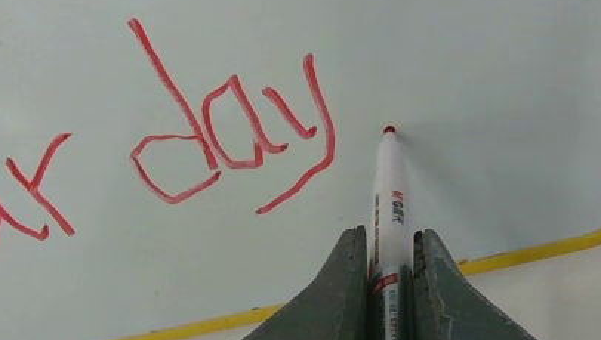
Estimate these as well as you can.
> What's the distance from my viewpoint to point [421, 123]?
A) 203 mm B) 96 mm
A
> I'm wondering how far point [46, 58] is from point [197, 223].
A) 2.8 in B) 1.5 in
A
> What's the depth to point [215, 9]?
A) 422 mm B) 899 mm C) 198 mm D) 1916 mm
C
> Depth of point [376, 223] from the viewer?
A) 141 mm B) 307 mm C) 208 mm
A
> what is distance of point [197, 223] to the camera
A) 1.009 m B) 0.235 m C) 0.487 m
B
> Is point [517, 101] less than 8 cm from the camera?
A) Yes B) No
B
